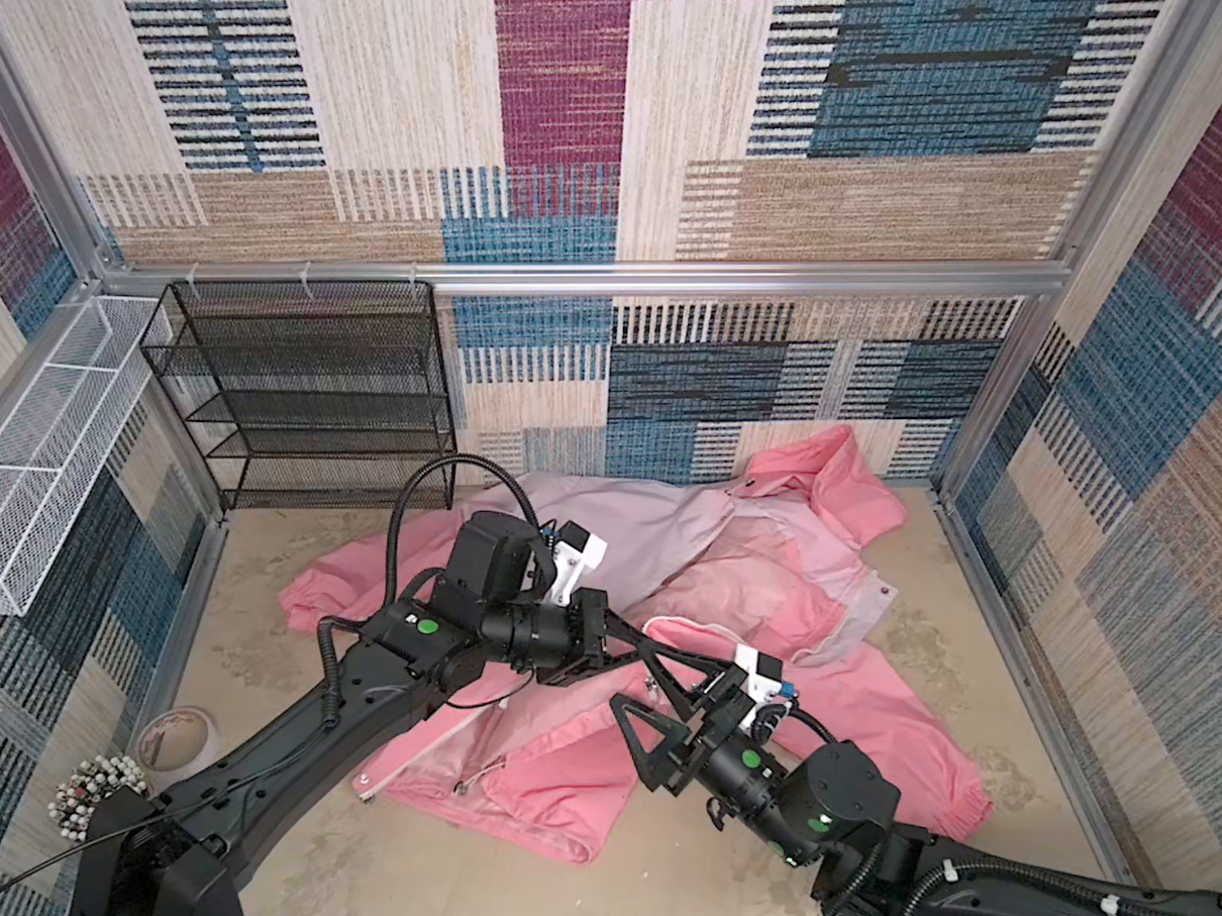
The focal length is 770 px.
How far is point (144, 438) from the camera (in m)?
1.07
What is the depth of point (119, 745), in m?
1.00
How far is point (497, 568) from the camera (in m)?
0.61
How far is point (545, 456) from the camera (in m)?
1.22
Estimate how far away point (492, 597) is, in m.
0.62
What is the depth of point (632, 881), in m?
0.85
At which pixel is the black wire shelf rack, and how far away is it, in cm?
(295, 391), 111.9 cm
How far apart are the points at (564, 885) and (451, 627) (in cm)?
42.4
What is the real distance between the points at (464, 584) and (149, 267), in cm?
66.7
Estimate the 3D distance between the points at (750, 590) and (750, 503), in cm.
15.6
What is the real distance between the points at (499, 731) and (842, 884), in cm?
41.4
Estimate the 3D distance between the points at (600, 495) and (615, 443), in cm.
9.4
